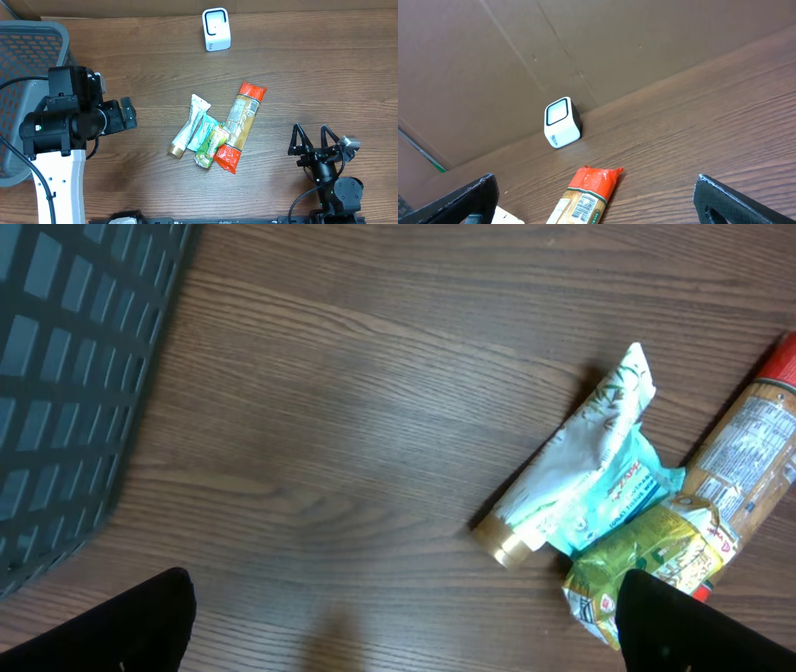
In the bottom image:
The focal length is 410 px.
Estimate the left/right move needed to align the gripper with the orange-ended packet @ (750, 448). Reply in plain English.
The left/right displacement of the orange-ended packet @ (750, 448) relative to the tool tip is 12.1 inches to the right.

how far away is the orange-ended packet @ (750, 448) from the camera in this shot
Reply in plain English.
The range from the camera to the orange-ended packet @ (750, 448) is 13.8 inches.

